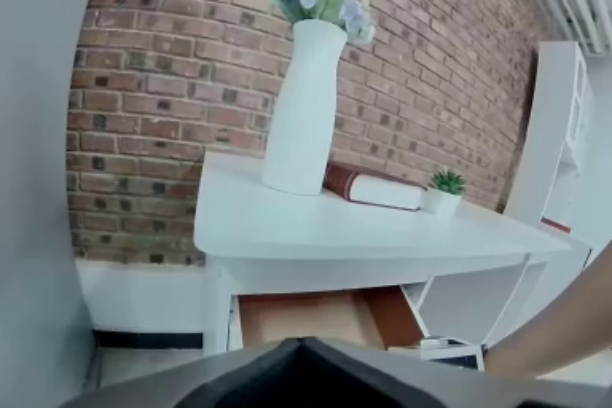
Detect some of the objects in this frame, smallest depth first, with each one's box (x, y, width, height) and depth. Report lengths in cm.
1. white vase: [261, 19, 86, 175], 30.8 cm
2. red hardcover book: [324, 161, 102, 49], 34.8 cm
3. small green potted plant: [422, 169, 43, 49], 40.3 cm
4. white vase: [421, 186, 40, 32], 41.2 cm

